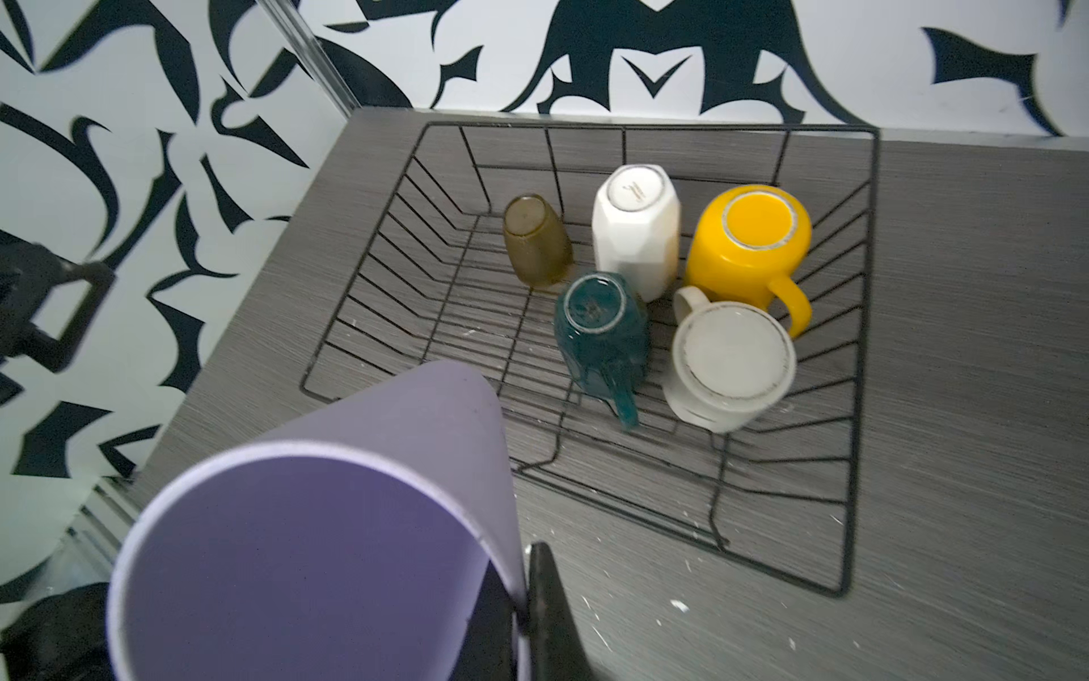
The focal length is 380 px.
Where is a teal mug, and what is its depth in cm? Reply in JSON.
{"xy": [594, 330], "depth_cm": 28.2}
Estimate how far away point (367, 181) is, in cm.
64.8
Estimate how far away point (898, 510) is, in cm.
30.6
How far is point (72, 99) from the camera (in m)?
0.47
